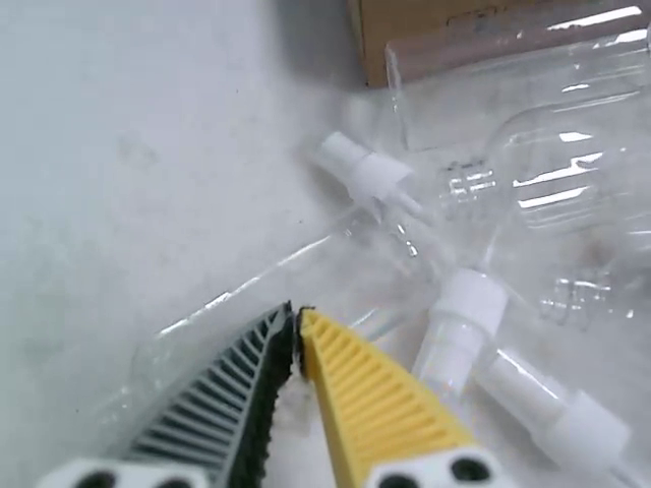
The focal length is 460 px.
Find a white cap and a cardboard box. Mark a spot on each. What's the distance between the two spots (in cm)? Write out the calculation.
White cap: pixel (371, 175), depth ≈ 17.8 cm
Cardboard box: pixel (380, 20), depth ≈ 17.4 cm
Difference in the image plane ≈ 5.8 cm
Depth difference = 17.8 − 17.4 = 0.4 cm
Total distance = √(difference in the image plane² + depth difference²) = √(5.8² + 0.4²) = 5.8 cm
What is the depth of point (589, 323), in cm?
15.0
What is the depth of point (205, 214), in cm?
19.3
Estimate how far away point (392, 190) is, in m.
0.18
